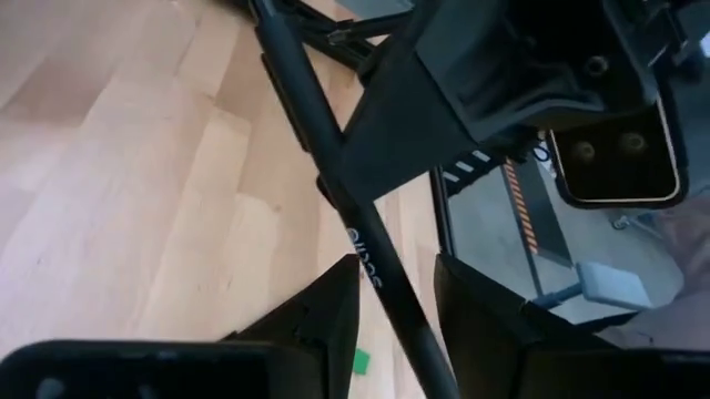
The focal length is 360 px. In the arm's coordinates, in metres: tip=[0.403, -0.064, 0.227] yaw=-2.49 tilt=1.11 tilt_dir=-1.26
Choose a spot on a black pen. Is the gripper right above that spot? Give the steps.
Black pen: at (377, 277)
Where the gripper would land: (391, 265)
Error right in the image ≈ -0.004 m
Error up in the image ≈ -0.005 m
Image right, in the arm's axes = (cos(yaw), sin(yaw)) = (cos(-2.49), sin(-2.49)) = (-0.795, -0.606)
Image up, in the arm's axes = (-sin(yaw), cos(yaw)) = (0.606, -0.795)
Move = error right × image right + error up × image up = -0.004 × (-0.795, -0.606) + (-0.005) × (0.606, -0.795) = (0.000, 0.006) m
Goal = tip + move = (0.403, -0.064) + (0.000, 0.006) = (0.403, -0.058) m
Length of the move = √(0.000² + 0.006²) = 0.006 m
Lined up (within 0.02 m)? 0.006 < 0.02, so yes
